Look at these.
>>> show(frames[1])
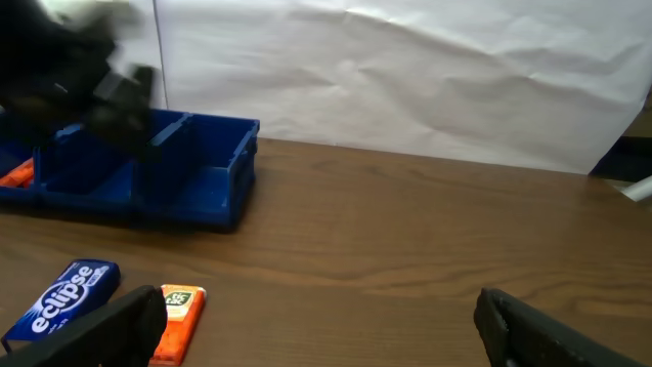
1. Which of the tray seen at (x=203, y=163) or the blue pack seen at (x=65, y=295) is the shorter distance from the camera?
The blue pack
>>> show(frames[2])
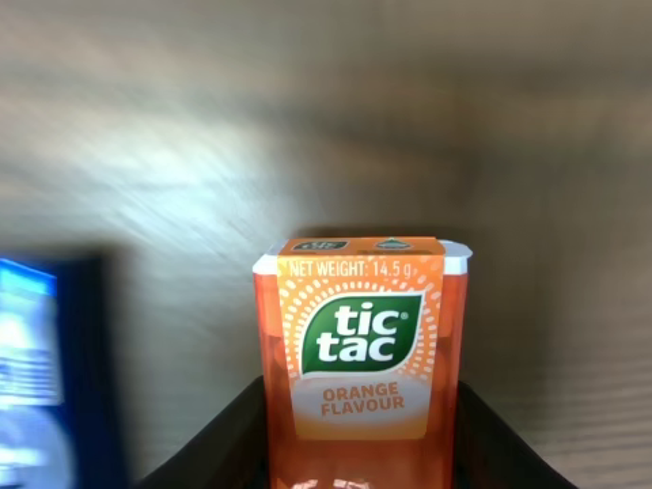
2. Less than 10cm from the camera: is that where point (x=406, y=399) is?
Yes
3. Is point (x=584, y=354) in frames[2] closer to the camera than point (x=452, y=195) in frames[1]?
Yes
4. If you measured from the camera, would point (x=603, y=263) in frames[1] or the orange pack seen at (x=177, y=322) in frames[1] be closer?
The orange pack seen at (x=177, y=322) in frames[1]
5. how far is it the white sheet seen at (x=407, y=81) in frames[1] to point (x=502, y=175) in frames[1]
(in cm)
Approximately 24.2cm
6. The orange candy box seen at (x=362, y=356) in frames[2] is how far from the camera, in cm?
Approximately 7.6cm
